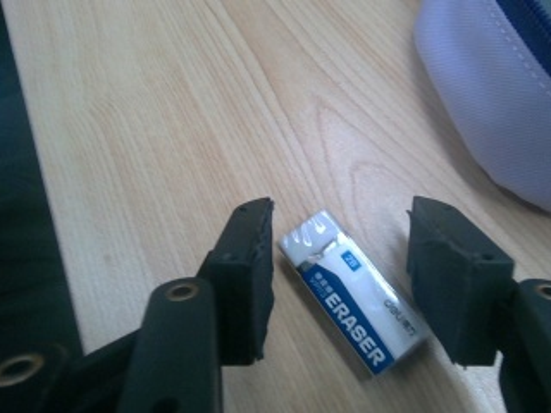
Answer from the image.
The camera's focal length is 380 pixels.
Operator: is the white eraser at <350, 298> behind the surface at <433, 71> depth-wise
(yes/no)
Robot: no
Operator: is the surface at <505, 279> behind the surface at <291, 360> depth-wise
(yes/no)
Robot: no
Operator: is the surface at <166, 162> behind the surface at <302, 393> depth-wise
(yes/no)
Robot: yes
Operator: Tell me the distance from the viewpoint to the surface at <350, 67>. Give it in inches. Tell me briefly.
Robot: 5.5 inches from the camera.
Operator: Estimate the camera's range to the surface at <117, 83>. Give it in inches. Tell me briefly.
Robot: 6.1 inches.
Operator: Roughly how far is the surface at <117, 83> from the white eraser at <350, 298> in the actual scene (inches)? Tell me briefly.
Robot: Somewhere around 4.9 inches.
